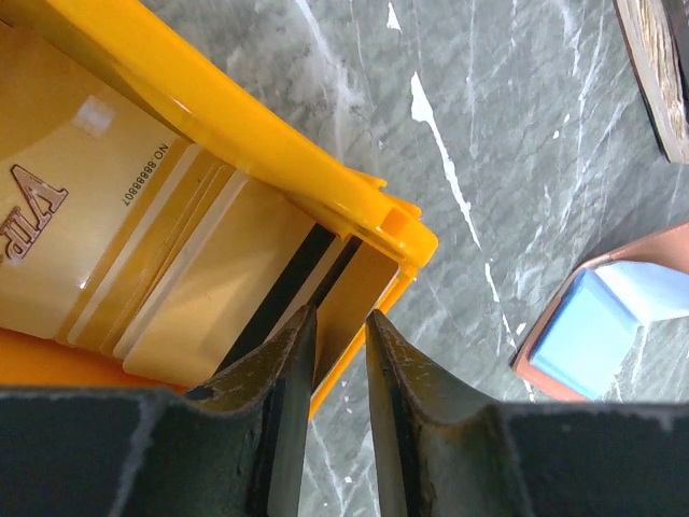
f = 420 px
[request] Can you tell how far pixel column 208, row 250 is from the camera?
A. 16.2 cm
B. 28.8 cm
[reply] A
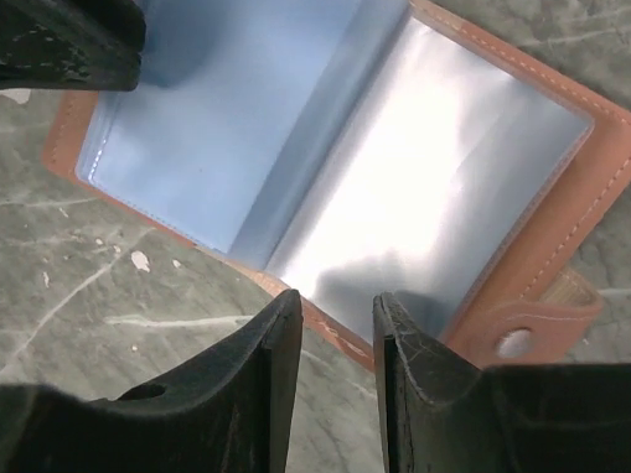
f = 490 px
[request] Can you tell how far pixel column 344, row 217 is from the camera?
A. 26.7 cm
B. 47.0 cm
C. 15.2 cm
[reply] C
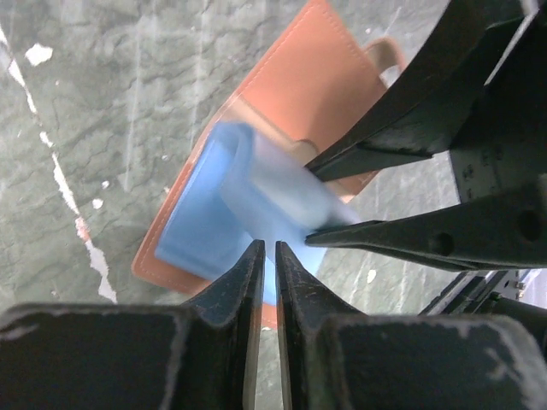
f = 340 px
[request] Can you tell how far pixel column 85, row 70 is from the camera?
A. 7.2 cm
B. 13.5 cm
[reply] B
